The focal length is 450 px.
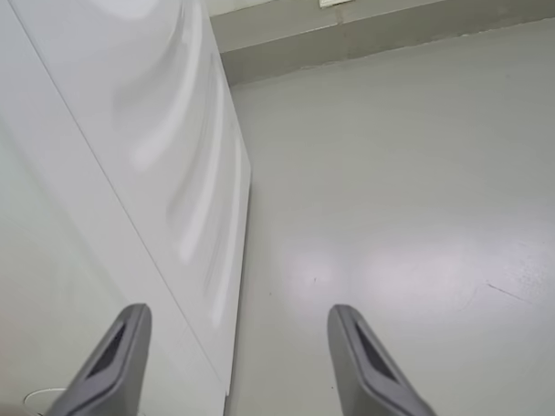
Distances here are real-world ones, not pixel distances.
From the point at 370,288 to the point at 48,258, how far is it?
0.395 meters

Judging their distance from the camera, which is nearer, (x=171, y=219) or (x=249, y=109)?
(x=171, y=219)

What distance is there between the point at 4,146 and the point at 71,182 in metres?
0.041

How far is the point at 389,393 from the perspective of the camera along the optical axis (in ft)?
0.252

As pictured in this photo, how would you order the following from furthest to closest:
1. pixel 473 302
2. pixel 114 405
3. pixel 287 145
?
pixel 287 145 > pixel 473 302 > pixel 114 405

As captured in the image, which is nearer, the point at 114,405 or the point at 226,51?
the point at 114,405

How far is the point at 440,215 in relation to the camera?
621 mm

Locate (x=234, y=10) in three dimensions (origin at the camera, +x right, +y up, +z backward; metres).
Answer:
(-0.114, 0.482, -1.195)

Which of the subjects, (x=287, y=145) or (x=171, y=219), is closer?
(x=171, y=219)

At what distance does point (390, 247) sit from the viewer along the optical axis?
0.592 m

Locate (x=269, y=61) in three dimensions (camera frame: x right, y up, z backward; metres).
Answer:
(-0.023, 0.308, -1.029)

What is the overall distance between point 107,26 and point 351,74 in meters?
0.748

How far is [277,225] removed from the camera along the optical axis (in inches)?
26.17

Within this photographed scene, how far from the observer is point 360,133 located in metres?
0.812

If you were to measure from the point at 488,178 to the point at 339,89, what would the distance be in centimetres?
38.4

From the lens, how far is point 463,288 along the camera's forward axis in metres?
0.522

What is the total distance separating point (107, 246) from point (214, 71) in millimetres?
392

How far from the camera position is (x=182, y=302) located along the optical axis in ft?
1.153

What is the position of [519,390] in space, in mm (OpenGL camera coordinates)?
(224, -170, -421)

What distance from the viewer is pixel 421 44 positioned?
1.010m

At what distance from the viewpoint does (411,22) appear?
3.237 ft

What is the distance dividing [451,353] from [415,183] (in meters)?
0.281

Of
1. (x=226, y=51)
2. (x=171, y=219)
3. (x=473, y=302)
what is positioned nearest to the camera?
(x=171, y=219)
